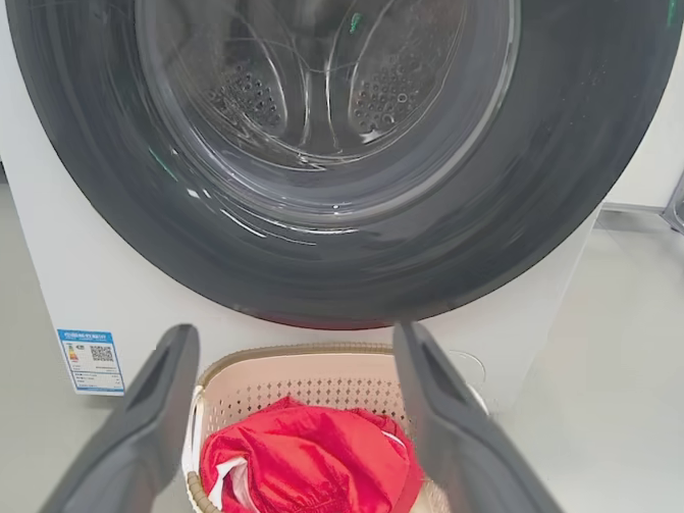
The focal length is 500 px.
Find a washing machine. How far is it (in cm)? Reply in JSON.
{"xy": [388, 166], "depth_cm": 45.2}
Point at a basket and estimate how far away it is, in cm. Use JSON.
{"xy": [338, 375], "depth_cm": 55.4}
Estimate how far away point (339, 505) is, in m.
0.482
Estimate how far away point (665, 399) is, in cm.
69.8
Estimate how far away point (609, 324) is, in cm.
82.2
